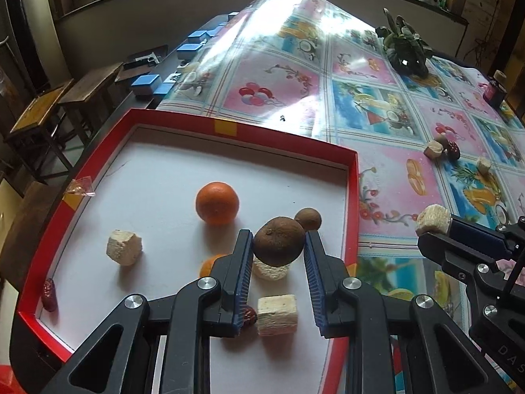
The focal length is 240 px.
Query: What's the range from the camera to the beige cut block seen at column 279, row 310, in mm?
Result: The range from the camera to the beige cut block seen at column 279, row 310 is 140 millimeters.
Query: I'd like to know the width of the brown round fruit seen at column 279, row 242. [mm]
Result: The brown round fruit seen at column 279, row 242 measures 26 millimeters across.
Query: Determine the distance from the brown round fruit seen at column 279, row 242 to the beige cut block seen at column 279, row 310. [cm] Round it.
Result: Measured in 3D, the distance from the brown round fruit seen at column 279, row 242 to the beige cut block seen at column 279, row 310 is 6 centimeters.
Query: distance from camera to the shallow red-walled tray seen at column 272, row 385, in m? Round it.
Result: The camera sees the shallow red-walled tray seen at column 272, row 385 at a depth of 0.13 meters.
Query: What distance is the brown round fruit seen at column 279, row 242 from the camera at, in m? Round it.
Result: The brown round fruit seen at column 279, row 242 sits 0.11 meters from the camera.
